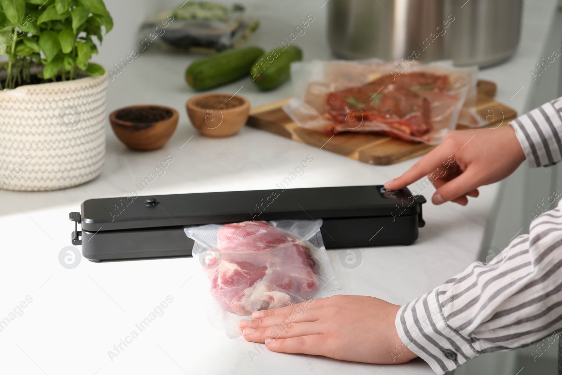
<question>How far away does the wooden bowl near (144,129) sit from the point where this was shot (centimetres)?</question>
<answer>109.8 centimetres</answer>
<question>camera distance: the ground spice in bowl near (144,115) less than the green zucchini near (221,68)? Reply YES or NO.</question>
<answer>YES</answer>
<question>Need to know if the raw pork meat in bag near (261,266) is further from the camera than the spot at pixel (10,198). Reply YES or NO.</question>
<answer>NO</answer>
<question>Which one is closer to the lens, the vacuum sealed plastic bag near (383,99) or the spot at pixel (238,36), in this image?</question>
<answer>the vacuum sealed plastic bag near (383,99)</answer>
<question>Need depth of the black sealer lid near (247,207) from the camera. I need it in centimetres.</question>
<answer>88.7 centimetres</answer>
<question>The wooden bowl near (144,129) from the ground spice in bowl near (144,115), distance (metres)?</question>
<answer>0.041 metres</answer>
